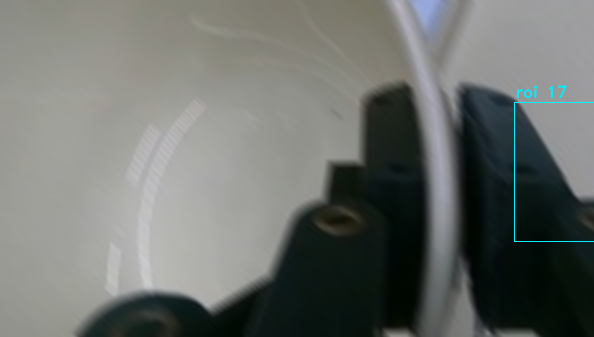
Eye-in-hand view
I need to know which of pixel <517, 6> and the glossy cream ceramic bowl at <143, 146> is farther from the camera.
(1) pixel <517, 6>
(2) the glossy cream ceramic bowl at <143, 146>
1
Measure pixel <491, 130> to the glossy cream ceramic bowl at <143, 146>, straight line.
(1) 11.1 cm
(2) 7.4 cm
1
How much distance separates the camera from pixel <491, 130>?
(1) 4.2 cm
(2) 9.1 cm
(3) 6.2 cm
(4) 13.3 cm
2
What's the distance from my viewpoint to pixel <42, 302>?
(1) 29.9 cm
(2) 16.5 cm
2
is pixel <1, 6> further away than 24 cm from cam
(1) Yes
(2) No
2
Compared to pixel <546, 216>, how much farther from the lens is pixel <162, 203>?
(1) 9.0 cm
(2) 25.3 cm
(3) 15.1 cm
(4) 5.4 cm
1
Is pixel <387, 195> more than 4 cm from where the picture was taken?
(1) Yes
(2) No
1
